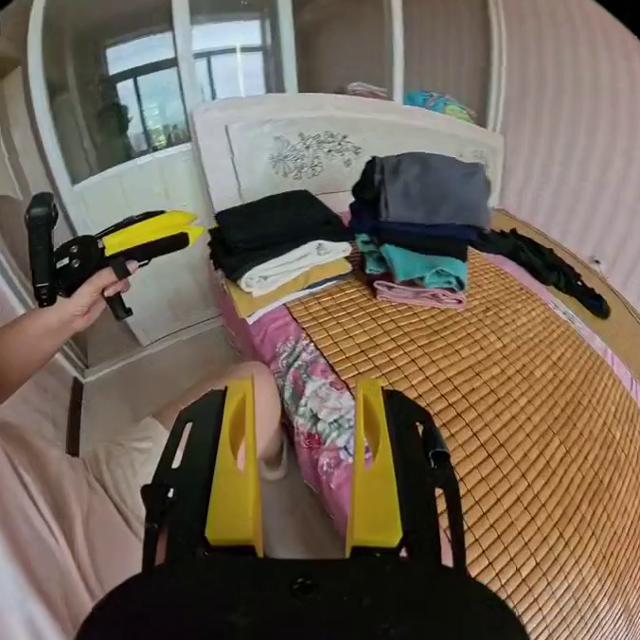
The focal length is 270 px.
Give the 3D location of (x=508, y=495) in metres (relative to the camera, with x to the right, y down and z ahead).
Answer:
(0.338, 0.279, 0.324)

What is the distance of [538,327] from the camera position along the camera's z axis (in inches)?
27.23

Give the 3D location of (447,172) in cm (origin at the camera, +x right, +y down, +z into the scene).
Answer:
(32.9, -39.5, 61.0)

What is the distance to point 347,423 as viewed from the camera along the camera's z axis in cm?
44.2

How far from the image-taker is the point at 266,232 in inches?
26.22

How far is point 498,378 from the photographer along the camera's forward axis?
52.4 centimetres

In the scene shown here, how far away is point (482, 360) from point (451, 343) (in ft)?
0.282

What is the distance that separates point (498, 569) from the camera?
0.230 meters

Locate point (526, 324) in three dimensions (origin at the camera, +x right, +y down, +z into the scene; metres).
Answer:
(0.643, -0.019, 0.694)

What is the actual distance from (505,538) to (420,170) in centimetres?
80.2

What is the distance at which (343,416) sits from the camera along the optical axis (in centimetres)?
45.4

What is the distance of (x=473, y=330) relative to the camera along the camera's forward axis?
2.095 feet

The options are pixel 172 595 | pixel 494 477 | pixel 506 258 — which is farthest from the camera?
pixel 506 258

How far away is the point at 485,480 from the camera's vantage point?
349 millimetres

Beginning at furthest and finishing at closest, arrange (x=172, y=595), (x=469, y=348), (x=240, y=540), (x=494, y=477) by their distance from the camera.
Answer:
(x=469, y=348), (x=494, y=477), (x=240, y=540), (x=172, y=595)

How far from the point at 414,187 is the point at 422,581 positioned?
2.407ft

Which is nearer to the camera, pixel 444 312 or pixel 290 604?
pixel 290 604

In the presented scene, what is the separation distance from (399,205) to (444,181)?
14.7 cm

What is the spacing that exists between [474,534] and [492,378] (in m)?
0.345

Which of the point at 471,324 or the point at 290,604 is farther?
the point at 471,324

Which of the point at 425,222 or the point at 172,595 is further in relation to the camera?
the point at 425,222

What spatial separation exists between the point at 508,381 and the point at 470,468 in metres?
0.259

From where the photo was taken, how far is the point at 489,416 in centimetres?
44.8
